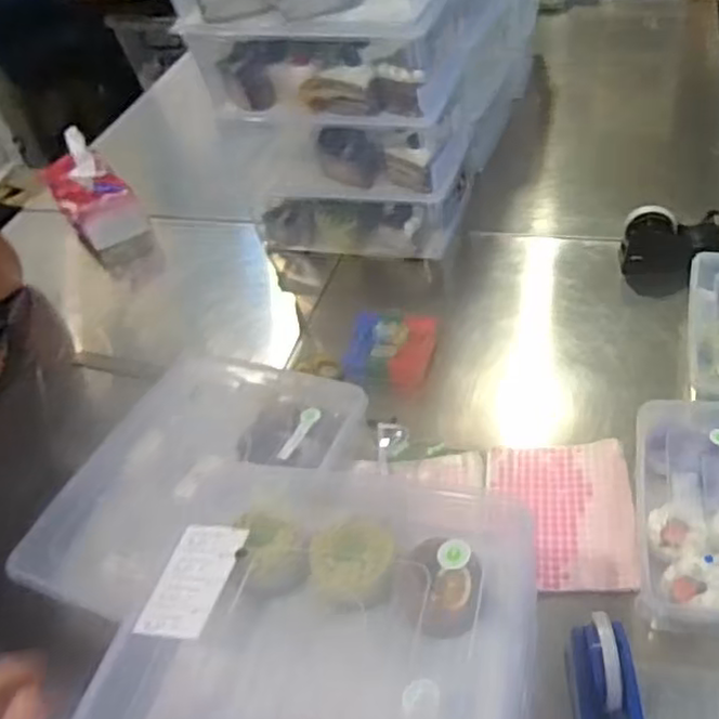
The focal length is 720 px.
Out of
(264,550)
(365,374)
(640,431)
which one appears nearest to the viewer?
(264,550)

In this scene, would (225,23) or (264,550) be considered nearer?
(264,550)

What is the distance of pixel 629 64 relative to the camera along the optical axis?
206.5 centimetres

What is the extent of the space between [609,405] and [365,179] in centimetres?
51.6

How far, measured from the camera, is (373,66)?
40.85 inches

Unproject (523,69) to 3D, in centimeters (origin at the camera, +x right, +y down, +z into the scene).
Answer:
(35.1, -59.5, 148.8)

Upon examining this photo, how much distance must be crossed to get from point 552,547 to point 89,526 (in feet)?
1.715

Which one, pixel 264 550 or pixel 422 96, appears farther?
pixel 422 96

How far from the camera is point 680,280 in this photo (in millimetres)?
1000

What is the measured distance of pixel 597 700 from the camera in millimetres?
593

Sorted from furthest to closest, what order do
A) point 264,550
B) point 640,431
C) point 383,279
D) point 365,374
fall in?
point 383,279
point 365,374
point 640,431
point 264,550

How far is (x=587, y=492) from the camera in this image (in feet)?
2.700

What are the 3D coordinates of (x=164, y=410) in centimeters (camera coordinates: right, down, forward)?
(-23.5, 7.0, 98.5)

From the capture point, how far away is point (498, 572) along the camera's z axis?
55.4 centimetres

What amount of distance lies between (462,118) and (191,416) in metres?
0.643

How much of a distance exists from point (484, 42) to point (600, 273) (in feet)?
1.492

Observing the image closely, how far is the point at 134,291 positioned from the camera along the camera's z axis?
1421 millimetres

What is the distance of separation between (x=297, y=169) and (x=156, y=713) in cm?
89.1

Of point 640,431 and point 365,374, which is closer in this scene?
point 640,431

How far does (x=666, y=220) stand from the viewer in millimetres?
1002

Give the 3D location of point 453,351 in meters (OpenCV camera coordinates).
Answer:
(0.148, -0.010, 1.066)

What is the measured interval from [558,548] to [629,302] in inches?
17.40

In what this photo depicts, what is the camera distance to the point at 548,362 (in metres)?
1.021
